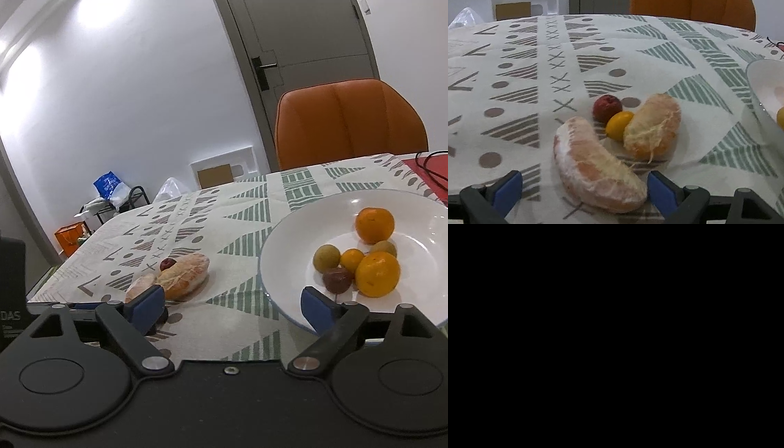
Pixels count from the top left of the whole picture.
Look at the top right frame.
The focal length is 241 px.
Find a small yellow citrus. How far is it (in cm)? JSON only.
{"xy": [619, 124], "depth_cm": 18.0}
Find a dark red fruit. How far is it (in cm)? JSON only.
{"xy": [606, 108], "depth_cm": 19.8}
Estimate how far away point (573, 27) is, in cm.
37.0
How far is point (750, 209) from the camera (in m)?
0.073
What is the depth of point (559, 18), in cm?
40.9
